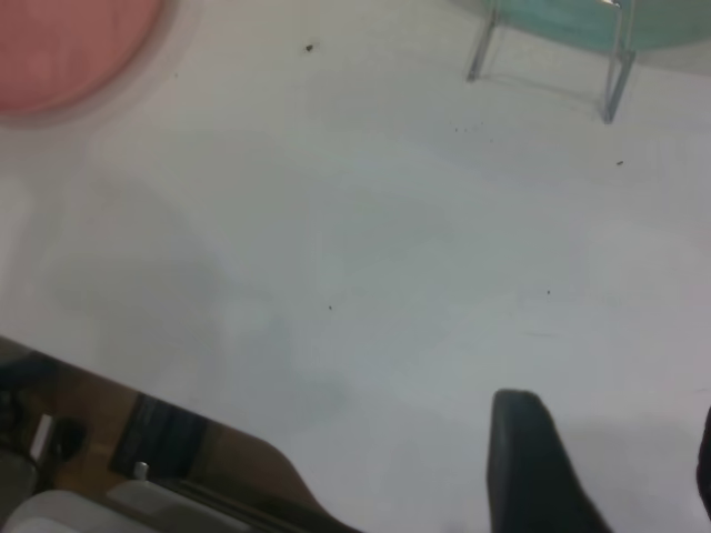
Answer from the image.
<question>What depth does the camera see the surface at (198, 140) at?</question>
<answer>453 mm</answer>
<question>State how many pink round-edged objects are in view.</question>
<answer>Just one.</answer>
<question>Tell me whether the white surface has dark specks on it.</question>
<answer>Yes, a few small dark specks are scattered on it.</answer>
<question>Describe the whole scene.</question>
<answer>A mostly bare white surface with small dark specks fills the view. A pink round-edged object sits at the top left, and a teal object is at the top right by a thin metal wire frame. Dark gripper parts show at the lower right, and a darker brown area with various items lies past the surface's edge at the lower left.</answer>
